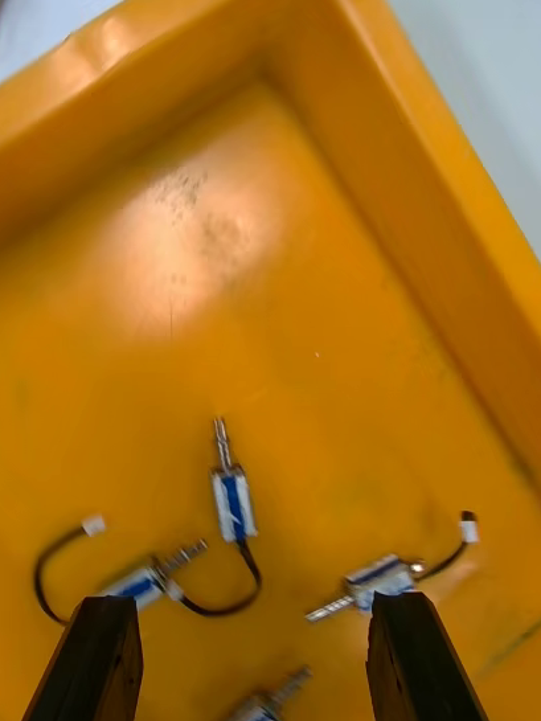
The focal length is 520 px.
Operator: I'd like the distance from the camera to the yellow bin near (390, 127).
Robot: ~18.6 cm
Operator: Along the viewing direction, how far away is the spot at (185, 431)?
Robot: ~23.4 cm
Operator: the camera and the spot at (60, 474) more than 14 cm apart? (Y/N)
Robot: Y
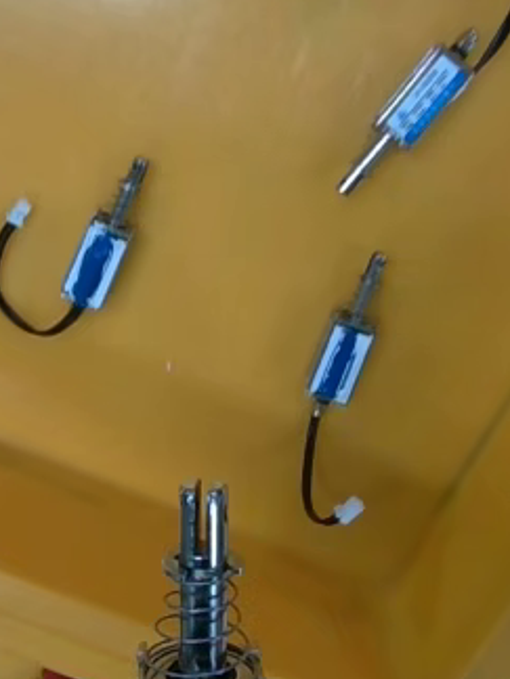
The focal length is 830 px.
Operator: I'd like the distance from the camera to the spot at (30, 227).
Robot: ~28.1 cm
Operator: Along the viewing direction, how far away is the spot at (137, 164)?
Robot: ~26.9 cm
Operator: the camera and the spot at (175, 263) more than 20 cm apart? (Y/N)
Robot: Y
